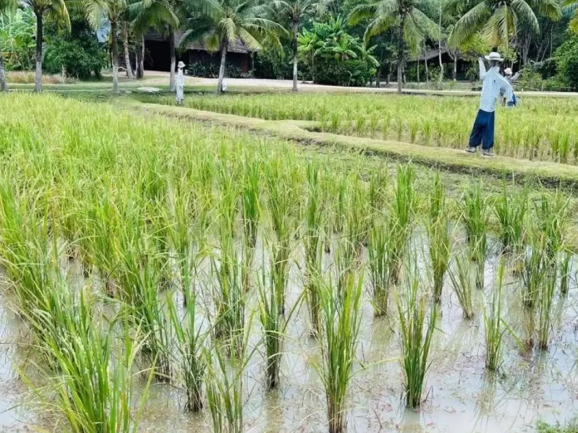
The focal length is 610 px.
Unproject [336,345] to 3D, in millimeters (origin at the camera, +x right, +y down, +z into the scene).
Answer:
(159, 433, 2046)

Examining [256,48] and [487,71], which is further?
[256,48]

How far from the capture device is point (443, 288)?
3368 mm

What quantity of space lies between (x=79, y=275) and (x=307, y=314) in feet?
4.33

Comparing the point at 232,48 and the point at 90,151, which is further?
the point at 232,48

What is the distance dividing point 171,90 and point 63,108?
11268 millimetres

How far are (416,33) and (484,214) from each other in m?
18.8

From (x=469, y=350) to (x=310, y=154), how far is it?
14.0 feet

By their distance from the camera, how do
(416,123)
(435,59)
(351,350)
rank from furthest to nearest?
(435,59)
(416,123)
(351,350)

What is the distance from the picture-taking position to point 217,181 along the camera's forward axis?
4.25 meters

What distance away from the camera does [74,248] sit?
3713 millimetres

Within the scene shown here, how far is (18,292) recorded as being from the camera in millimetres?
2760

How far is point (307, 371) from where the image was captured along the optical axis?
2.56 meters

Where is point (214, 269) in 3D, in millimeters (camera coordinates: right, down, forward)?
(-338, 244, 2806)

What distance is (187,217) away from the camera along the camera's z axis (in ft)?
10.8

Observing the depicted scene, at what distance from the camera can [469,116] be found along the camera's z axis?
31.5 feet

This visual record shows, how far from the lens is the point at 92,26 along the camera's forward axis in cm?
1737

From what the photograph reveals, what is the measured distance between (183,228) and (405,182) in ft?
4.20

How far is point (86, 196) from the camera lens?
10.9ft

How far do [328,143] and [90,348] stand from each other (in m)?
6.62

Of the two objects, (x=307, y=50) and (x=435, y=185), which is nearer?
(x=435, y=185)

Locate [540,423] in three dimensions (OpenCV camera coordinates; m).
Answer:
(0.90, 0.74, 2.13)

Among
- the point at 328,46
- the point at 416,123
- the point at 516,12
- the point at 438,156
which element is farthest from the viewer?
the point at 328,46
